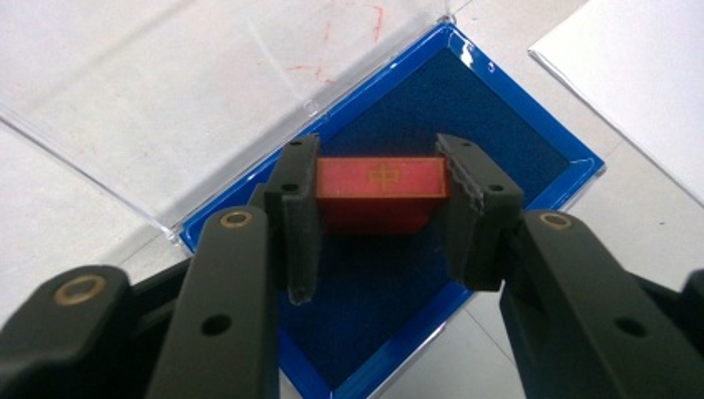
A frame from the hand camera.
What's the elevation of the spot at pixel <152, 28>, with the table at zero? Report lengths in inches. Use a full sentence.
Relative to the table, the height of the spot at pixel <152, 28> is 0.0 in.
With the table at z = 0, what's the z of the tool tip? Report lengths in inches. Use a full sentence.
To bring its tips level with the table, the hand must descend 1.4 in.
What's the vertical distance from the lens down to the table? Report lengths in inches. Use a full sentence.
The camera is 5.4 in above the table.
